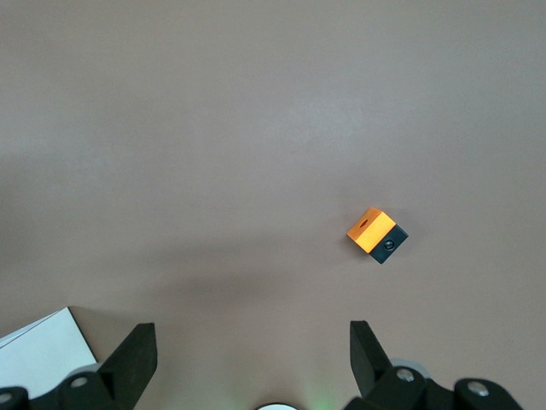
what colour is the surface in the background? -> it's a plain greyish beige.
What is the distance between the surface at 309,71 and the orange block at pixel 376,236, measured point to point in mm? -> ~323 mm
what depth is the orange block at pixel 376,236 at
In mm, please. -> ~569 mm
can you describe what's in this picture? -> a small orange and black block sits on a plain greyish surface, with black gripper fingers along the bottom edge and part of a white object in the lower left corner.
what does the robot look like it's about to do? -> maybe pick up a small block
